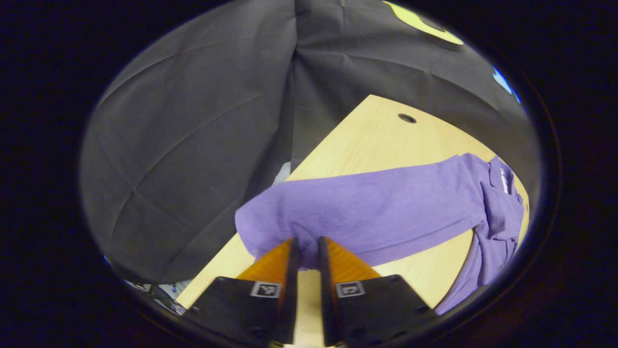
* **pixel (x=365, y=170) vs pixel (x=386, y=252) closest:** pixel (x=386, y=252)
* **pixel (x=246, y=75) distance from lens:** 46.9 centimeters
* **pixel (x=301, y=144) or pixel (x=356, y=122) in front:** pixel (x=356, y=122)
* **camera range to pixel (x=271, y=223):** 14.8 centimeters
